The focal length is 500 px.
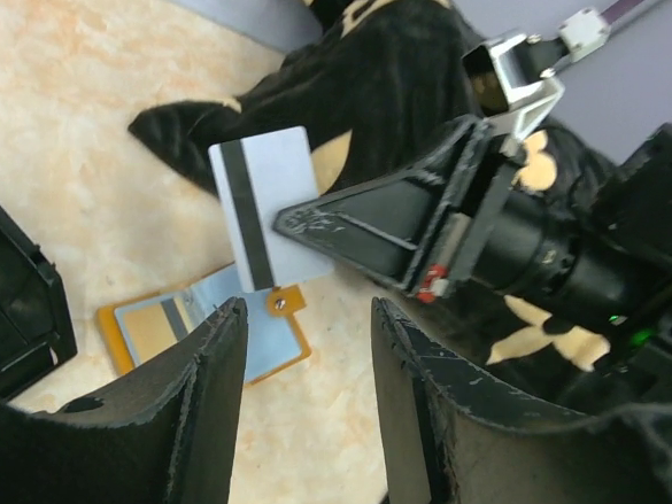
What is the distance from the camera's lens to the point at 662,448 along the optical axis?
3.3cm

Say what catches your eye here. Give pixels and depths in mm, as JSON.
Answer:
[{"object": "silver magnetic-stripe credit card", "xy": [267, 206], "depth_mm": 276}]

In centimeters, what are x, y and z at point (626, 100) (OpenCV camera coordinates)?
(44.7, -23.4, 78.2)

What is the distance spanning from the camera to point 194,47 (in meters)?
0.56

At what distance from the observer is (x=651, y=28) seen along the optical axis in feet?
2.52

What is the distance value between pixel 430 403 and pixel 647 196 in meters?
0.22

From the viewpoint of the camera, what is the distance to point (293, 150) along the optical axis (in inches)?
10.75

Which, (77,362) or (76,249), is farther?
(76,249)

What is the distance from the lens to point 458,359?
99 millimetres

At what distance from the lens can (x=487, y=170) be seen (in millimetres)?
262

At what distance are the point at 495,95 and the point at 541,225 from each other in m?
0.08

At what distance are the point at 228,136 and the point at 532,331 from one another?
38.8cm

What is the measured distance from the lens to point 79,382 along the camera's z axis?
33.2cm

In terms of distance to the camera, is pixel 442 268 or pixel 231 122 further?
pixel 231 122

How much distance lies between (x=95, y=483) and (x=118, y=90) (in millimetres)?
482

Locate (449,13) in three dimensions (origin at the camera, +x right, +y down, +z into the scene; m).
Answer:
(0.121, -0.255, 0.532)

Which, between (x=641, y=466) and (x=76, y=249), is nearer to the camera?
(x=641, y=466)

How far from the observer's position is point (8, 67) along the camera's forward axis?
39.2 centimetres
